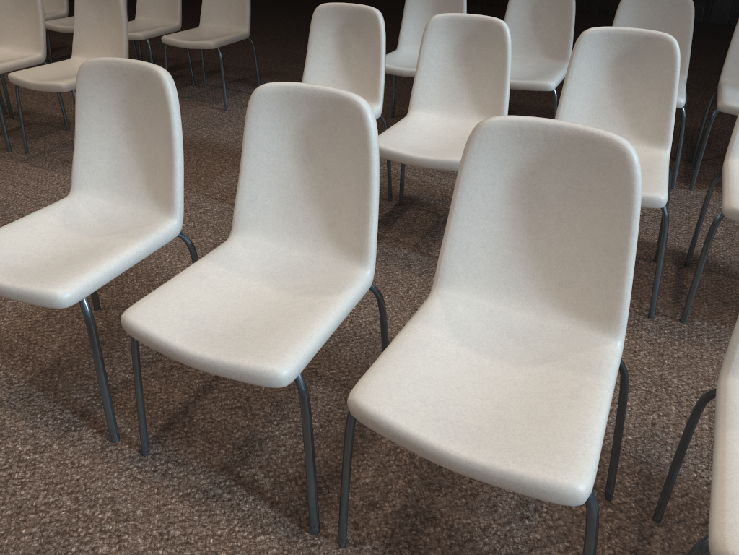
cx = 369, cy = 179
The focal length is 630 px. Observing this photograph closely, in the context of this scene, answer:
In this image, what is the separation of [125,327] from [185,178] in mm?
1949

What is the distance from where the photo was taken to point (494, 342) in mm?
1359

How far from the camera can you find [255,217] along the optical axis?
1.72 m

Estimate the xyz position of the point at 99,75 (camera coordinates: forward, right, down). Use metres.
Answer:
(1.86, -0.79, -0.31)

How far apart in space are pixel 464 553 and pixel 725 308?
141 cm

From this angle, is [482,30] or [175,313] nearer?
[175,313]

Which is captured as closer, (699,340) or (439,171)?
(699,340)

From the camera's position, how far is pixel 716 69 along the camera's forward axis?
5.53 m

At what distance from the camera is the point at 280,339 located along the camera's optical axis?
133cm

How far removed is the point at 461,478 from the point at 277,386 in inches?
24.5

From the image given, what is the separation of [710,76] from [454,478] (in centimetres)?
484

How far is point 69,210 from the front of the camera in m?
1.89

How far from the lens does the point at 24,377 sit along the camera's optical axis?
1903mm

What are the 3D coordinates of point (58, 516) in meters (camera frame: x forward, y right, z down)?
(1.48, -0.73, 0.78)

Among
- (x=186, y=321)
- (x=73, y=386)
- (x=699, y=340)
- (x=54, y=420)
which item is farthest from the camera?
(x=699, y=340)

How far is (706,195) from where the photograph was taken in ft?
7.77

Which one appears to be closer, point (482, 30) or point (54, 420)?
point (54, 420)

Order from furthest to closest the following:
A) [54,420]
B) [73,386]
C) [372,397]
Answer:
[73,386] → [54,420] → [372,397]

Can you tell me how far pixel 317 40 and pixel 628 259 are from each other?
6.54ft

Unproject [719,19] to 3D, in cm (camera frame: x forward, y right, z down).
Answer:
(763, 422, -193)

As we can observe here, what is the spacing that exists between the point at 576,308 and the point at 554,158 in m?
0.33

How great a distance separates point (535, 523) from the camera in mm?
1468

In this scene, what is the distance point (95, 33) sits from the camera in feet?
11.9
